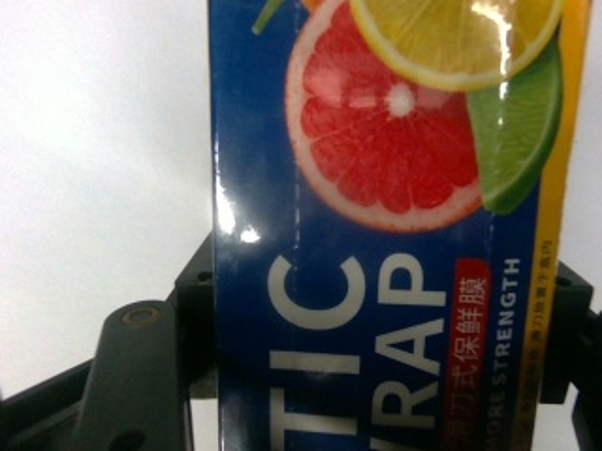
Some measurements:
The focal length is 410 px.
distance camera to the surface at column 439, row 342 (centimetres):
5
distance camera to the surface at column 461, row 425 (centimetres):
6
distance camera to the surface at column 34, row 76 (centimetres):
14
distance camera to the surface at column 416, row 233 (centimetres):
5
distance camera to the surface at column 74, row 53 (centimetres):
13
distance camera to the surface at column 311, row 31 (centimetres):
5
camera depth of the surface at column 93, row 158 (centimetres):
14
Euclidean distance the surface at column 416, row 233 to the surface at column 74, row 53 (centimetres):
13
